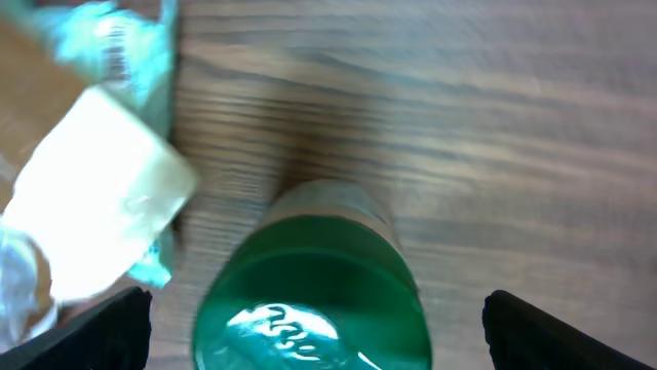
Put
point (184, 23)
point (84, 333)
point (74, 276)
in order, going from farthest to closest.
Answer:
1. point (184, 23)
2. point (74, 276)
3. point (84, 333)

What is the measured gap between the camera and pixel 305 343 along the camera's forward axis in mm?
79

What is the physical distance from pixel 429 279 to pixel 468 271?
0.066 ft

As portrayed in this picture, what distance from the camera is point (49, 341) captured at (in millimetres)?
63

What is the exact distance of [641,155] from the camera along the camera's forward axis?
153 mm

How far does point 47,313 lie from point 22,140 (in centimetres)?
10.4

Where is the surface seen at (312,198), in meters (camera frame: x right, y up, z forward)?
(-0.005, -0.006, 0.125)

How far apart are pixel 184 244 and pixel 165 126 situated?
0.062m

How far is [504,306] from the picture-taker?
85mm

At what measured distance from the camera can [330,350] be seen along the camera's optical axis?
0.079m

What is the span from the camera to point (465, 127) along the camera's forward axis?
0.155m

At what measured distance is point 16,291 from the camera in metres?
0.134

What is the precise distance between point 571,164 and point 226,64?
169 millimetres

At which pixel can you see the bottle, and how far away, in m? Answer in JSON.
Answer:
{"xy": [312, 298], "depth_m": 0.077}

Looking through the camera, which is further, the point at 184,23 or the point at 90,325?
the point at 184,23

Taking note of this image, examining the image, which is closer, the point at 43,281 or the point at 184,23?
the point at 43,281

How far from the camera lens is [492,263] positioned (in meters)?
0.168

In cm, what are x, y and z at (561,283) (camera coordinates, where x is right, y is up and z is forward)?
(12.0, -5.1, 16.8)
